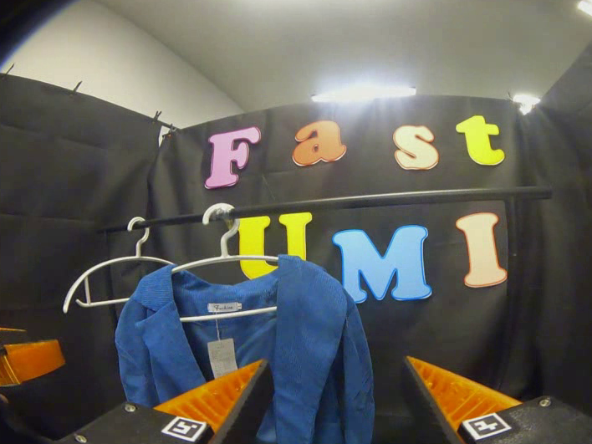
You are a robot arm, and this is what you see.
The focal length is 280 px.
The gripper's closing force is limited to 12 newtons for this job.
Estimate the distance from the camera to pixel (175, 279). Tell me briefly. About 0.38 m from the camera.
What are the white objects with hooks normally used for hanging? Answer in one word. Clothes
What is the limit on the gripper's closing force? The closing force is limited to 12 newtons.
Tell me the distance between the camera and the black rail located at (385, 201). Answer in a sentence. It's about 0.30 m away.
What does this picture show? A blue garment hangs on a white hanger beside an empty hanger on a dark rail, with colourful letters on a black backdrop and orange gripper fingers in the foreground.
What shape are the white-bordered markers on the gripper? They look like flat squares seen at an angle.
